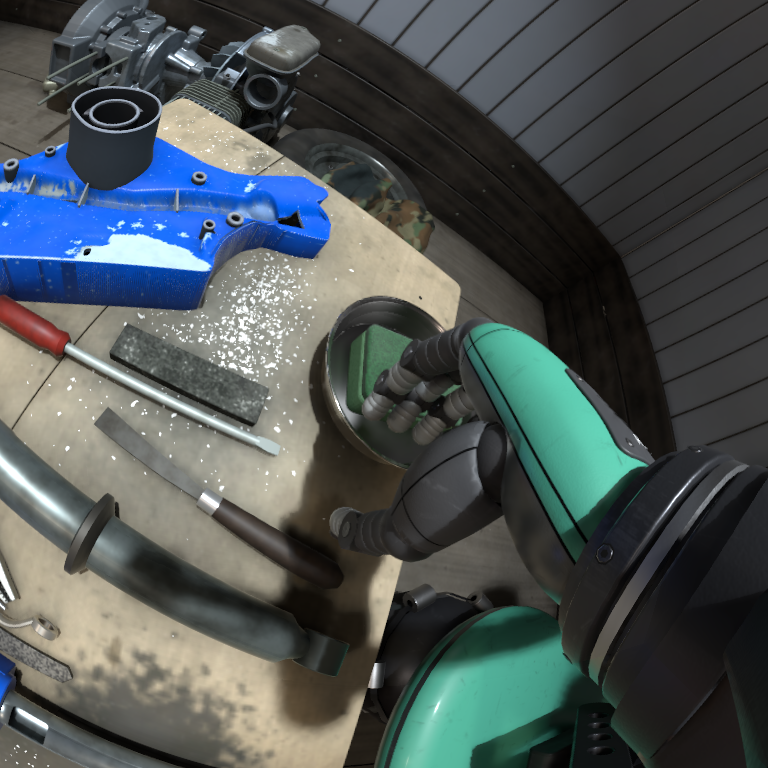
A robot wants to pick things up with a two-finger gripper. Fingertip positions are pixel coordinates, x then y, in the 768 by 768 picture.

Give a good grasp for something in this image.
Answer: [[194, 644], [228, 564]]

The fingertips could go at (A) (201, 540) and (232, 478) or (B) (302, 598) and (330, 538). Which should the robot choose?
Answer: A

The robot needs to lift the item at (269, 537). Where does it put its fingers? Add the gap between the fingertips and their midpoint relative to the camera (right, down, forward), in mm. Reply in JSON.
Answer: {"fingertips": [[206, 535], [235, 487]], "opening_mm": 37, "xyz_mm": [-103, 80, 218]}

